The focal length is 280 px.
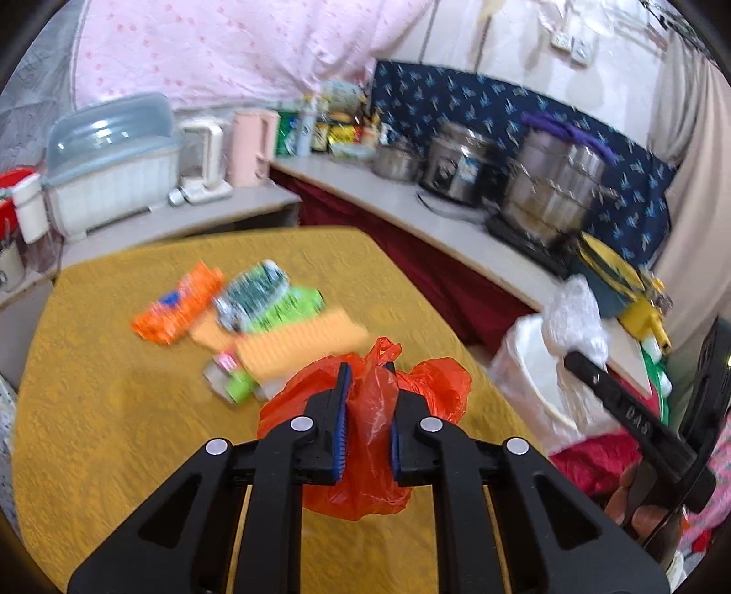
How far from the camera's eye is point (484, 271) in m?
0.561

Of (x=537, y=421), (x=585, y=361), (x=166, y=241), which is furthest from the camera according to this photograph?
(x=166, y=241)

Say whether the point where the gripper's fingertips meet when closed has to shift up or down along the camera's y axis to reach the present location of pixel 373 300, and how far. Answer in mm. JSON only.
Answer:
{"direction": "up", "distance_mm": 28}

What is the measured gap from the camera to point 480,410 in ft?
1.031

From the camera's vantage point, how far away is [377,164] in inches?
35.86

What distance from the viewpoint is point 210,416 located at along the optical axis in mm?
237

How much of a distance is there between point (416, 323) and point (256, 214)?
1.701ft

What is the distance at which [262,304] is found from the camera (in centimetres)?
34.9

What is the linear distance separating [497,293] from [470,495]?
0.654 meters

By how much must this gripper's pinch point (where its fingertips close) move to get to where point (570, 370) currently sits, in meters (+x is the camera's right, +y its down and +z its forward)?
(0.161, 0.024, 0.044)

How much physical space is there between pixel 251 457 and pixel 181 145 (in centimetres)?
75.4

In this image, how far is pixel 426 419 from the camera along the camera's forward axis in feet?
0.260

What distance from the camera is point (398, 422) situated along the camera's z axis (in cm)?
8.3

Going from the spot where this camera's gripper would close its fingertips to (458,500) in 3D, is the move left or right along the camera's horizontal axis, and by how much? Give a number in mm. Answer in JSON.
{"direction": "right", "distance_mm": 21}

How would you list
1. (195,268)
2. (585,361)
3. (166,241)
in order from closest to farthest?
(585,361), (195,268), (166,241)

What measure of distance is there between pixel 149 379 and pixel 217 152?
59.4 centimetres

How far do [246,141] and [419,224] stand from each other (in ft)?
1.856

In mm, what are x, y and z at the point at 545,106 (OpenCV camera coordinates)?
(654, -694, 694)

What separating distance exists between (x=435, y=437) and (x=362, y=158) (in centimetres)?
104.4

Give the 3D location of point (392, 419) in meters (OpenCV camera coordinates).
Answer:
(0.008, 0.041, 0.087)

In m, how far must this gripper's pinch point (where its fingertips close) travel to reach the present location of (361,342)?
0.172

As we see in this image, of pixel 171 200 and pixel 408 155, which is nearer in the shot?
pixel 171 200

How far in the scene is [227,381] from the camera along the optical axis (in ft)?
0.820

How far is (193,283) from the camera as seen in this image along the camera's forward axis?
345 mm

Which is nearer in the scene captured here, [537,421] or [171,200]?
[537,421]

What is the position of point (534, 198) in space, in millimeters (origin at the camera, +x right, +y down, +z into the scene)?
(433, -252, 603)

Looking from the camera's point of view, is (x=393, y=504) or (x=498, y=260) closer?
(x=393, y=504)
